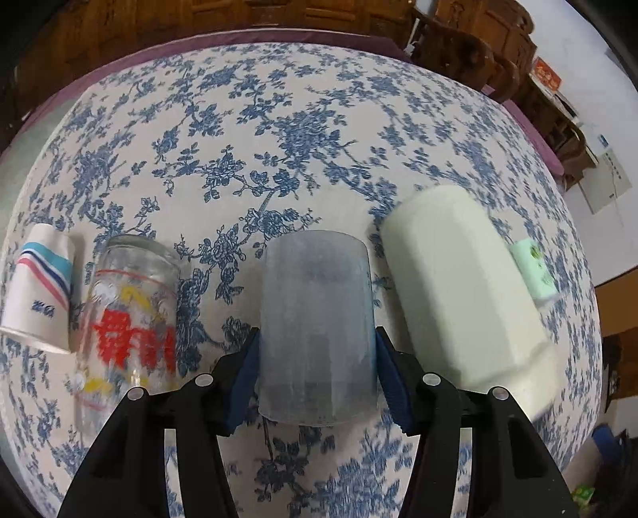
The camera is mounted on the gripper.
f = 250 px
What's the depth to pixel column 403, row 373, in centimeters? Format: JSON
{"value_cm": 8.1}
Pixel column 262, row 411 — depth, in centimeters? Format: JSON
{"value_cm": 9.0}
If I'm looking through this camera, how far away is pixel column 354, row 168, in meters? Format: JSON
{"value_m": 0.200}
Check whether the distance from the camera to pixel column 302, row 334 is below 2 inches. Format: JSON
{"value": false}
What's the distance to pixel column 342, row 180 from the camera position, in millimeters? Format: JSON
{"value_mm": 192}
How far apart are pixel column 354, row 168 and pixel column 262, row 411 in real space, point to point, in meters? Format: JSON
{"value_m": 0.193}
